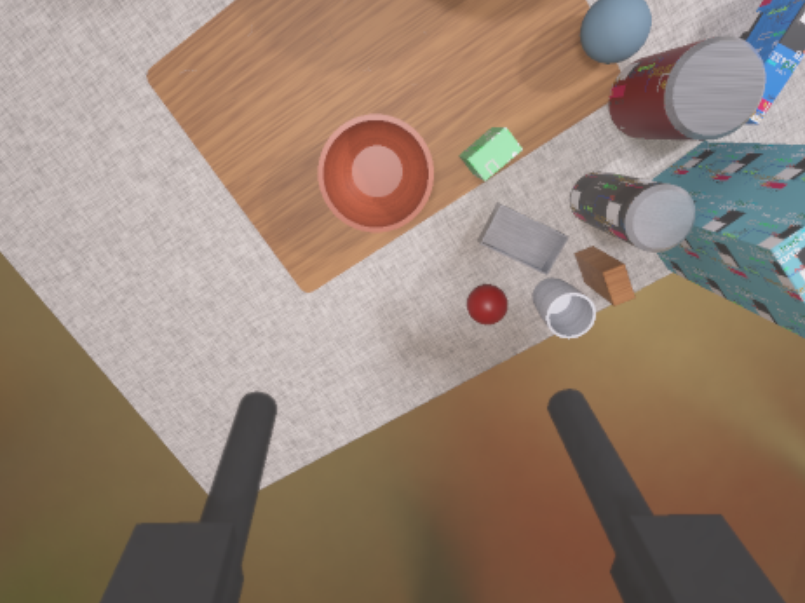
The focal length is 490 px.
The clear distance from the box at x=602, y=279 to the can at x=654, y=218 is 2.4cm.
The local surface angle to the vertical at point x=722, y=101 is 90°.
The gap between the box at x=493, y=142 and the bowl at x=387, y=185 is 2.9cm.
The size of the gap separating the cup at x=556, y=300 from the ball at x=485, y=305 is 2.9cm.
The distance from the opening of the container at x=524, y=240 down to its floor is 1.7cm.
